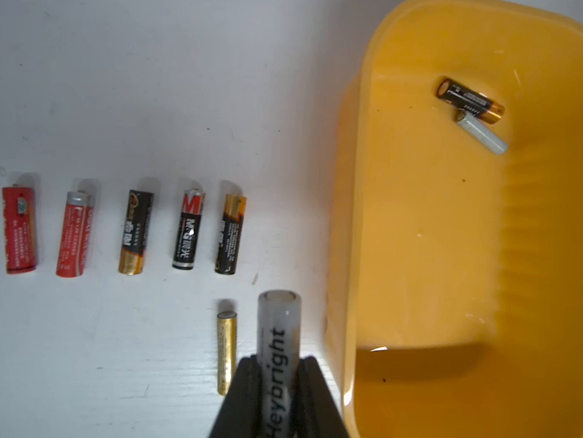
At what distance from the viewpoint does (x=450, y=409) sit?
0.215 metres

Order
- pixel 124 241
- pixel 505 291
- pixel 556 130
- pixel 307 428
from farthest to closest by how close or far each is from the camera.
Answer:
1. pixel 505 291
2. pixel 556 130
3. pixel 124 241
4. pixel 307 428

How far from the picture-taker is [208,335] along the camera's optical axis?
0.193 metres

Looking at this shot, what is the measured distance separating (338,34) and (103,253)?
0.705 feet

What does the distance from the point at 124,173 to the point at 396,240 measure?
19.5 cm

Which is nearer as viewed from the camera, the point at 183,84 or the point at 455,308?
the point at 183,84

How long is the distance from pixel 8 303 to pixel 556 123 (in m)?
0.371

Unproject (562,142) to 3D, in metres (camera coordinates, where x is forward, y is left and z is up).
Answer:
(0.194, -0.180, 0.048)

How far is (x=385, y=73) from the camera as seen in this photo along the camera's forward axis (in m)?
0.206

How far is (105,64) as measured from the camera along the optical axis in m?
0.173

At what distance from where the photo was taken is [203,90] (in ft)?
0.608

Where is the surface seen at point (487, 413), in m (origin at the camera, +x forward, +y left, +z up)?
(0.206, -0.136, -0.126)

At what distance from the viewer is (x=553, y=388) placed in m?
0.189

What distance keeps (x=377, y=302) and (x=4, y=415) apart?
0.824 ft

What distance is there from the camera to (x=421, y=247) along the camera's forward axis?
0.718 ft

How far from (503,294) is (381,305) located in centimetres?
9.8

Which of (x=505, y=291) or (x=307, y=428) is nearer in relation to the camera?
(x=307, y=428)

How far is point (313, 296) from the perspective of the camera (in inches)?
8.11

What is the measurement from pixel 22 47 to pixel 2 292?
0.465ft

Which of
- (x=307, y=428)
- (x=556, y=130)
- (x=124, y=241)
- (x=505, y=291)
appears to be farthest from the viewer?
(x=505, y=291)

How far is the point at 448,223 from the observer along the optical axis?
0.222m

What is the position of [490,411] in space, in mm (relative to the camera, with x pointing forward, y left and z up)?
(207, -138, -125)

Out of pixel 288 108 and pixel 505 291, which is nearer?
pixel 288 108
